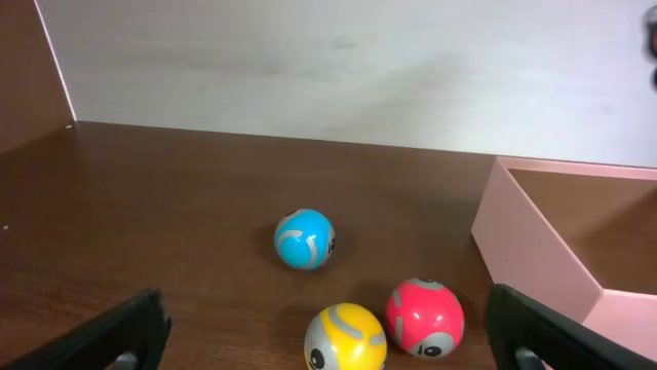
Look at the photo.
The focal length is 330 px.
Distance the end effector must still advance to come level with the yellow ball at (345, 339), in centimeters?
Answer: 8.3 cm.
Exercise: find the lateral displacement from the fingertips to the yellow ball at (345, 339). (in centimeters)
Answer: 1.1 cm right.
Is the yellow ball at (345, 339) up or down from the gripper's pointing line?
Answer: Down.
